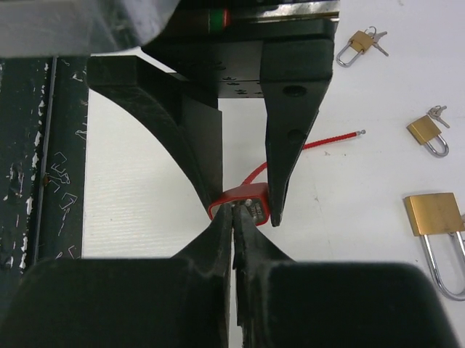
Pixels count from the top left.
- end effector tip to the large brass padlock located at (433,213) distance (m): 0.278
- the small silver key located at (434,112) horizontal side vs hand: right
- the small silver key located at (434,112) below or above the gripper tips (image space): above
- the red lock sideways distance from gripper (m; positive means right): 0.009
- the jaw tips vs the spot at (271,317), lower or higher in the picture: higher
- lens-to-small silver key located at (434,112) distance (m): 0.397
